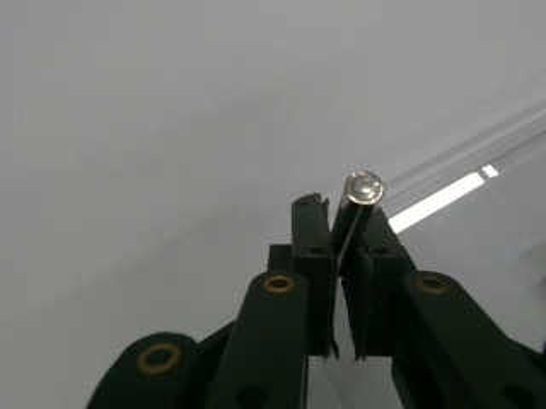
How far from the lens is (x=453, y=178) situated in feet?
0.477

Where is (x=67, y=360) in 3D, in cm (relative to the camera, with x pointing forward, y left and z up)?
(12.4, 6.7, -5.1)

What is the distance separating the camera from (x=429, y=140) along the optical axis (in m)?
0.155

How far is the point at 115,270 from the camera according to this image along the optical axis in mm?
138

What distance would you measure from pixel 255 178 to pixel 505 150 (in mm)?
106

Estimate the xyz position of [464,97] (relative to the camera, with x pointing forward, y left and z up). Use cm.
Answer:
(16.4, -8.8, 4.9)

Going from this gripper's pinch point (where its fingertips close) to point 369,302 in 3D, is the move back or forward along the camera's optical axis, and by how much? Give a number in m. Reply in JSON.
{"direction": "back", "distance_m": 0.036}

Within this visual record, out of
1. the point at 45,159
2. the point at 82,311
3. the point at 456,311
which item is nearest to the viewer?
the point at 456,311

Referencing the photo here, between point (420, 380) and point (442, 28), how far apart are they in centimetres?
18.3

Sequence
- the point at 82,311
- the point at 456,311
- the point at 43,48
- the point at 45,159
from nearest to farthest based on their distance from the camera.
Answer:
the point at 456,311
the point at 82,311
the point at 45,159
the point at 43,48

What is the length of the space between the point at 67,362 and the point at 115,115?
4.09 inches

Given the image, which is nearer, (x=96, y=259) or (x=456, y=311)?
(x=456, y=311)

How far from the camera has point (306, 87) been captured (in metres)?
0.172

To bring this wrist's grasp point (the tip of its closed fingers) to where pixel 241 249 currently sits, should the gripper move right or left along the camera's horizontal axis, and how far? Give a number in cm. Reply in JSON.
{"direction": "left", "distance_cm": 2.8}

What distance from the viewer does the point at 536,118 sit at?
0.513ft

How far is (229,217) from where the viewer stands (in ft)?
0.473

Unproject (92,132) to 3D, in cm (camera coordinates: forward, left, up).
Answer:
(16.8, 7.9, 3.2)

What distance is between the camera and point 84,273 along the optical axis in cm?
13.8

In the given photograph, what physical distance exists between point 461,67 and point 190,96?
13.0cm

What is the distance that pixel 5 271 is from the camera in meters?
0.140

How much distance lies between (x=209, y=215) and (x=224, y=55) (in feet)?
0.290

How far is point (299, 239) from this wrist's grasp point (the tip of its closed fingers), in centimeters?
2.9

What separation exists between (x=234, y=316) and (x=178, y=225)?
0.041m

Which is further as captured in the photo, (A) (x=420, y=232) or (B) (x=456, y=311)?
(A) (x=420, y=232)

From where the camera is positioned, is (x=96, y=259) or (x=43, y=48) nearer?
(x=96, y=259)

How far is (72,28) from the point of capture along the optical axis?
0.202m

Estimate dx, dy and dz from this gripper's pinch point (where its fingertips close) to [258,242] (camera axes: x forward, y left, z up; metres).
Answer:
(0.026, 0.021, -0.007)
